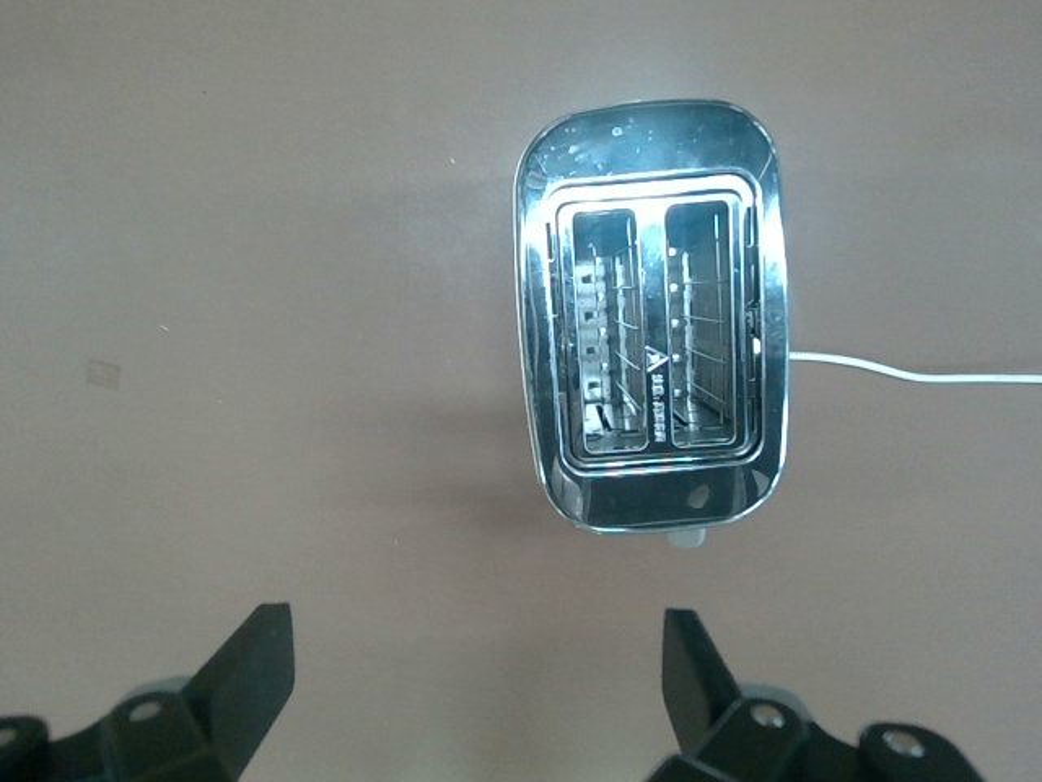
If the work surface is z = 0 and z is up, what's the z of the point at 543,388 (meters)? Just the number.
0.181
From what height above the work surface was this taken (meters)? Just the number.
0.550
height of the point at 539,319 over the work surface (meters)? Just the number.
0.182
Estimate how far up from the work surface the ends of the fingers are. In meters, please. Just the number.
0.398
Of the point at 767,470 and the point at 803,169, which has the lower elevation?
point at 803,169
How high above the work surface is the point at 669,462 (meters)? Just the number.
0.183
